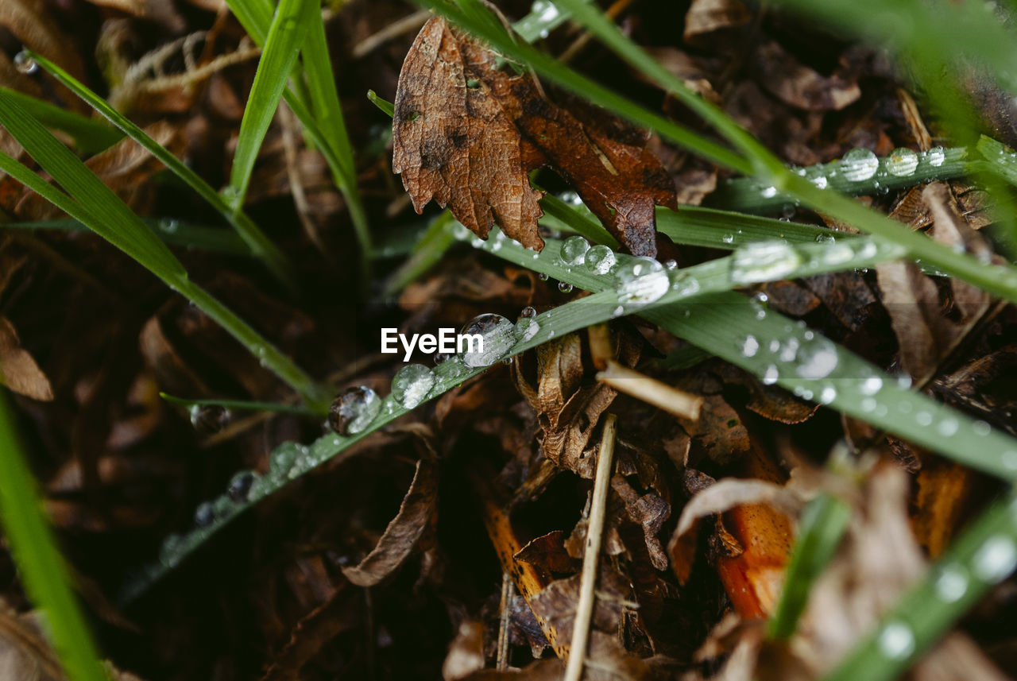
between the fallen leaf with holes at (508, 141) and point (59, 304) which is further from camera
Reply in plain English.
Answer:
Checking the fallen leaf with holes at (508, 141) against point (59, 304), the farther from the camera turns out to be point (59, 304).
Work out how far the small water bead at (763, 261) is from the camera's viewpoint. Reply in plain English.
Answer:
Relative to the camera, the small water bead at (763, 261) sits at a depth of 6.0 cm.
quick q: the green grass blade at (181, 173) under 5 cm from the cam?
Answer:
No
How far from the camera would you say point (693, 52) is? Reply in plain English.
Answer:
The distance between the lens and point (693, 52) is 9.8 cm.
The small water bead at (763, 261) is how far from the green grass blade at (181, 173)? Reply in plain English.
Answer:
The distance from the green grass blade at (181, 173) to the small water bead at (763, 261) is 5.7 cm.
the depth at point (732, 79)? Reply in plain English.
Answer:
Along the camera's viewing axis, point (732, 79) is 9.5 cm out.
